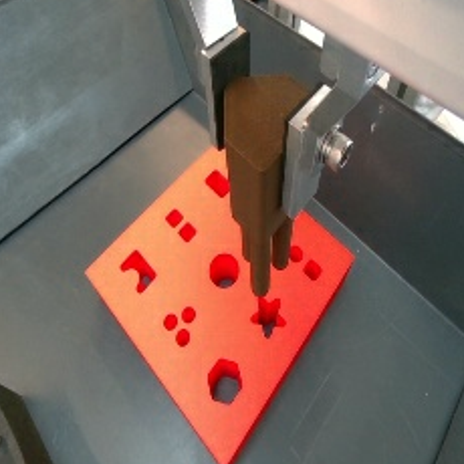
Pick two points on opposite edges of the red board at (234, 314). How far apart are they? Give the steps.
Actual size ≈ 22.9 cm
Opposite edges: (133, 225), (292, 365)
Apparent size = √((292 - 133)² + (365 - 225)²) = 212 px
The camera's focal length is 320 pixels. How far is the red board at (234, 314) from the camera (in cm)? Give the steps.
Distance = focal length × actual size / apparent size = 320 × 22.9 / 212 = 34.6 cm
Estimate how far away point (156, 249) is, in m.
0.383
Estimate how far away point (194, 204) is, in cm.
41.3
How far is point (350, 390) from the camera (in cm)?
36.1
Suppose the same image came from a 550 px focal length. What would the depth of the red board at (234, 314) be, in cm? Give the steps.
Distance = focal length × actual size / apparent size = 550 × 22.9 / 212 = 59.4 cm
